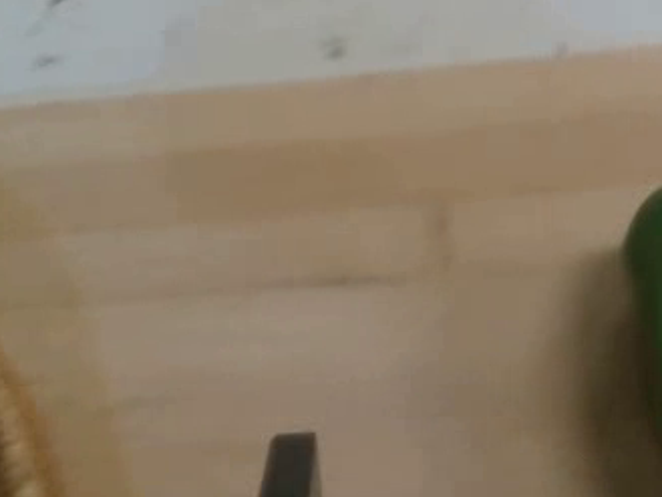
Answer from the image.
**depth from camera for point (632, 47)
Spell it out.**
Thirty-eight centimetres.

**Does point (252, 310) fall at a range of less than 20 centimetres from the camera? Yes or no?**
No.

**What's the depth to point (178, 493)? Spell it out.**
Thirty-six centimetres.

